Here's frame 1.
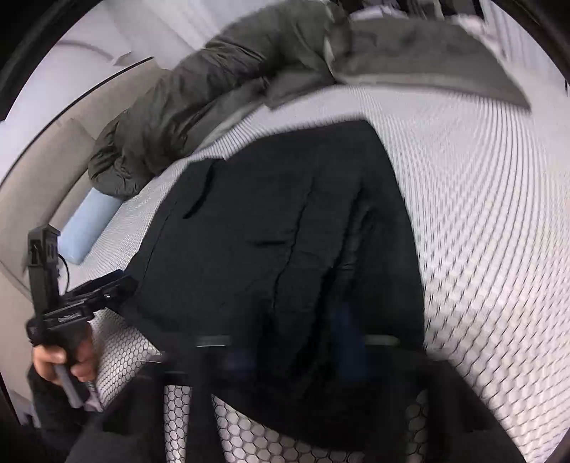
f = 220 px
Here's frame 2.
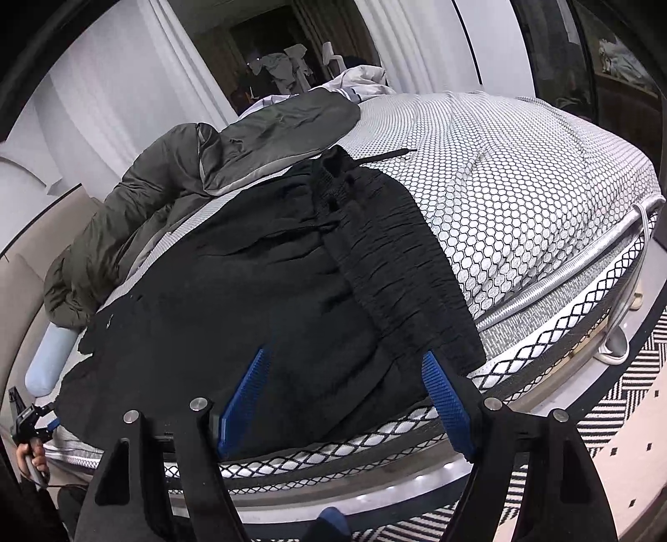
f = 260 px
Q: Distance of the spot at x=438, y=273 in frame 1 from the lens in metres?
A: 0.134m
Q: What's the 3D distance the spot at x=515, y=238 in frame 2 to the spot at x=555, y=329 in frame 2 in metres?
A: 0.077m
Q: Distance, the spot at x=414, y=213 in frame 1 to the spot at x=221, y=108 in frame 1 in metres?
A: 0.570m
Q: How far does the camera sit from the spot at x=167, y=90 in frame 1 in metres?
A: 0.451m
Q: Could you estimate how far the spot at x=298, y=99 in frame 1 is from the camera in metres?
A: 0.441m
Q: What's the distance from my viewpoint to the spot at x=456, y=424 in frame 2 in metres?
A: 0.069m
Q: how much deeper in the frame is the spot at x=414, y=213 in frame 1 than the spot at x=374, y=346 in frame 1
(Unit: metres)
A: 0.092m
